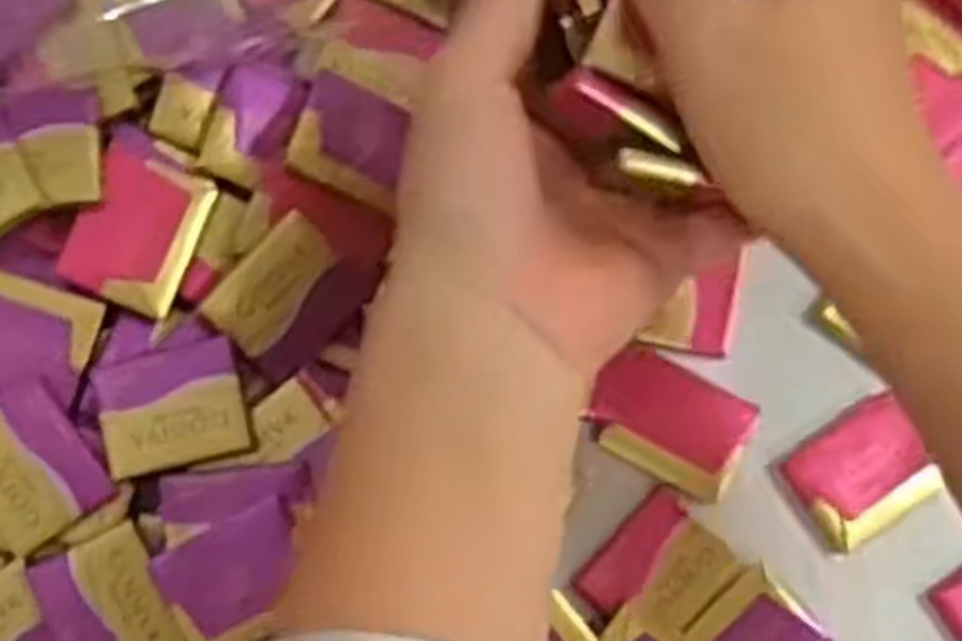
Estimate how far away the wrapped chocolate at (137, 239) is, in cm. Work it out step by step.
Edges: (170, 151), (105, 300)
True size ~ 4.4 cm
Apparent size = sqrt((170 - 105)**2 + (300 - 151)**2) = 163 px
Focal length ~ 1320 px
Depth = focal length * true size / apparent size = 1320 * 4.4 / 163 = 35.6 cm
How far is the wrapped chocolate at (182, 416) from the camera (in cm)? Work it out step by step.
Edges: (96, 423), (242, 387)
True size ~ 4.0 cm
Apparent size = sqrt((242 - 96)**2 + (423 - 387)**2) = 150 px
Depth = focal length * true size / apparent size = 1320 * 4.0 / 150 = 35.2 cm
